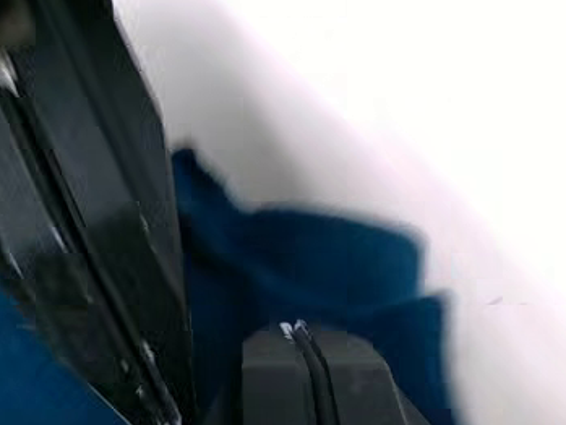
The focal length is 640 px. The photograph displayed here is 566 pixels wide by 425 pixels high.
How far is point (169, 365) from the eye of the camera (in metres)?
0.078

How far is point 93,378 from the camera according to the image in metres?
0.076

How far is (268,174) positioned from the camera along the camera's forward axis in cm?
17.3

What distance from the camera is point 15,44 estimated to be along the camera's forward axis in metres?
0.080

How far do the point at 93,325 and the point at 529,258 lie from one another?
0.107 m

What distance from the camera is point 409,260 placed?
14.0 centimetres

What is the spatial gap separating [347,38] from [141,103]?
0.133 metres

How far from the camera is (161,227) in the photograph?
0.081m

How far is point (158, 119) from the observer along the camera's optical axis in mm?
85

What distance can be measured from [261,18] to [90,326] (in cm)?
16.1

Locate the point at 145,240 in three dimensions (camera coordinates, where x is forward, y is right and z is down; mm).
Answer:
(78, -17, 4)

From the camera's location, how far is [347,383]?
0.071 metres

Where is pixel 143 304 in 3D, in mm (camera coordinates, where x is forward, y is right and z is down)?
(78, -18, 12)

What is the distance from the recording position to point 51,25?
0.081 m

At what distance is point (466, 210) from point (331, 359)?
92mm

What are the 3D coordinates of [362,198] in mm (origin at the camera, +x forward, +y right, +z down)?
(164, 20, -3)

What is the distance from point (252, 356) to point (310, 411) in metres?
0.015
